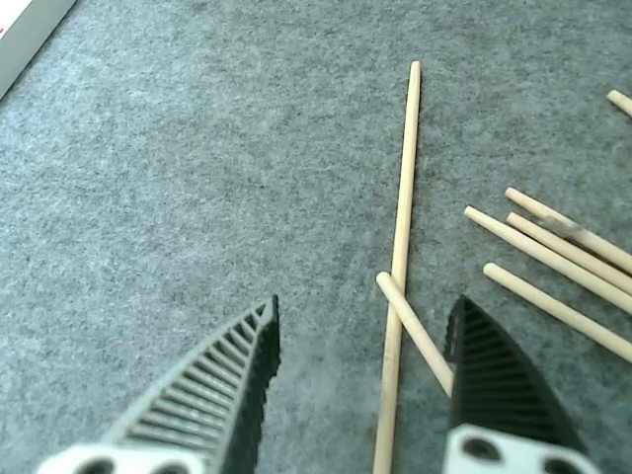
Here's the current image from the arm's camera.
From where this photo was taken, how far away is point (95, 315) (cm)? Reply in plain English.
Roughly 18.9 cm.
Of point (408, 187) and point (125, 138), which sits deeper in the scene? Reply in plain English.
It's point (125, 138).
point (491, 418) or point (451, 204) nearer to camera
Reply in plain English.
It's point (491, 418).
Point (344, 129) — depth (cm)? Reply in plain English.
Maybe 21.3 cm.
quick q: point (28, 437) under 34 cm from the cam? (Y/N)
Y
